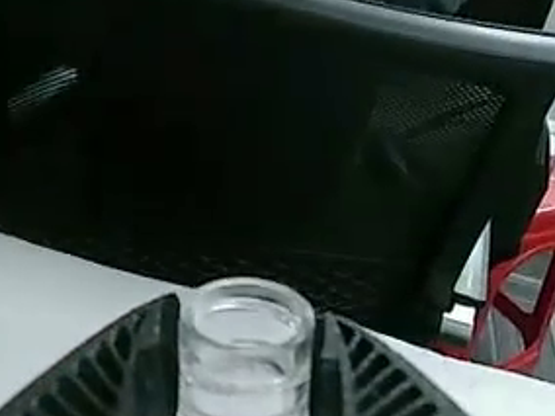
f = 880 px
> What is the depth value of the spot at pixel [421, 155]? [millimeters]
Roughly 590 mm
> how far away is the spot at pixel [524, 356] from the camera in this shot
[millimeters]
Roughly 1509 mm
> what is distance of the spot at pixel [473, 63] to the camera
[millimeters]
Roughly 504 mm
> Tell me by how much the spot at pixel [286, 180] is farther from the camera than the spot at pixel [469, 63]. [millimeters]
Roughly 126 mm
